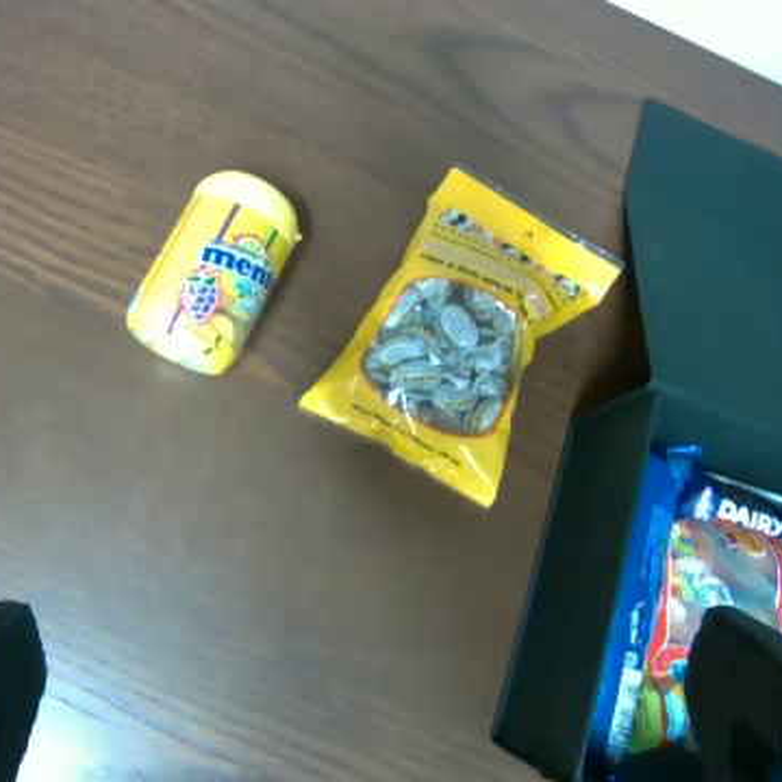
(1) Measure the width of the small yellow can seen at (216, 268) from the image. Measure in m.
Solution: 0.053 meters.
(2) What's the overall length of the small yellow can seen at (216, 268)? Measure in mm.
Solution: 96 millimeters.
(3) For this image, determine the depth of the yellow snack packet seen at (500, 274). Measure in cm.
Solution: 38.1 centimeters.
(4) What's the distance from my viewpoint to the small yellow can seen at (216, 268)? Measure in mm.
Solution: 329 millimeters.
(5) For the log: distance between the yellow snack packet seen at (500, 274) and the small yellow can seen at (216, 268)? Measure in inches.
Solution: 6.0 inches.
